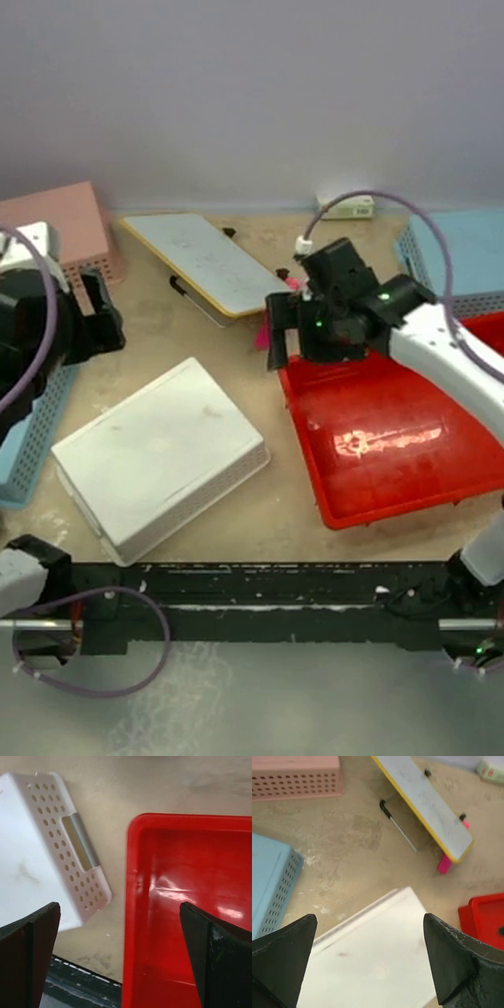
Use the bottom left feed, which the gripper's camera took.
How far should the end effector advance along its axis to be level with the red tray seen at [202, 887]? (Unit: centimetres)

9.1 centimetres.

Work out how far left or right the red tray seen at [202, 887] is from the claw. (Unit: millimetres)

Right 111 millimetres.

